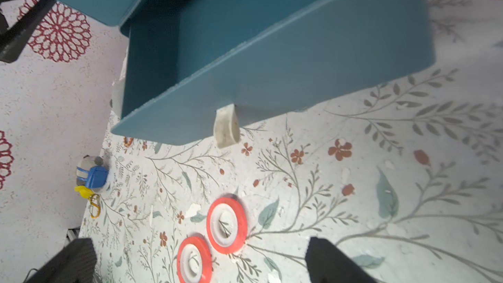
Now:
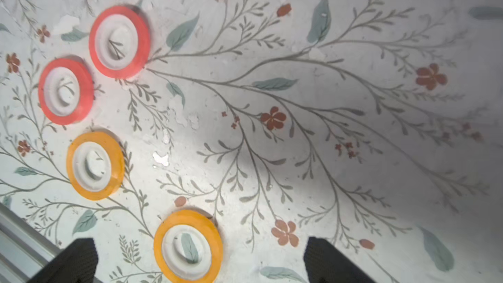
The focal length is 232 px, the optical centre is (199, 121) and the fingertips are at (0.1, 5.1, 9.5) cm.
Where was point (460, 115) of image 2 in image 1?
out of view
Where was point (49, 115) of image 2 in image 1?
out of view
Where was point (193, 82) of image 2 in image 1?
[285, 257]
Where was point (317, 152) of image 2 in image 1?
out of view
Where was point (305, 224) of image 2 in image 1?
out of view
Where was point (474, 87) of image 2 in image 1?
out of view
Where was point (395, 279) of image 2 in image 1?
out of view
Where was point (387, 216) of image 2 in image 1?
out of view
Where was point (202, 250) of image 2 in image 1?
out of view
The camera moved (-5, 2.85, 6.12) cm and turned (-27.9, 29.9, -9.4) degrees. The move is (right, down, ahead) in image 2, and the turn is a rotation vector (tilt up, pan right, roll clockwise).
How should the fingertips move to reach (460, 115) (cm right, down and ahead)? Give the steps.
Match in image 1: out of view, so can't triangulate
Depth by eye ≈ 13.1 cm
Right of the camera = (x − centre x) × depth ÷ focal length = (460 − 199) × 13.1 ÷ 232 = 14.7 cm
Down from the camera = (y − centre y) × depth ÷ focal length = (115 − 121) × 13.1 ÷ 232 = -0.3 cm
From the fingertips = (right, down, depth) − fingertips = (14.7, -0.3, 13.1) − (0.1, 5.1, 9.5) = (14.6, -5.4, 3.6) cm
Between the fingers? no
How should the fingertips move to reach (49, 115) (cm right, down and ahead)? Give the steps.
Match in image 1: out of view, so can't triangulate
Depth by eye ≈ 20.9 cm
Right of the camera = (x − centre x) × depth ÷ focal length = (49 − 199) × 20.9 ÷ 232 = -13.5 cm
Down from the camera = (y − centre y) × depth ÷ focal length = (115 − 121) × 20.9 ÷ 232 = -0.5 cm
From the fingertips = (right, down, depth) − fingertips = (-13.5, -0.5, 20.9) − (0.1, 5.1, 9.5) = (-13.6, -5.6, 11.4) cm
Between the fingers? no
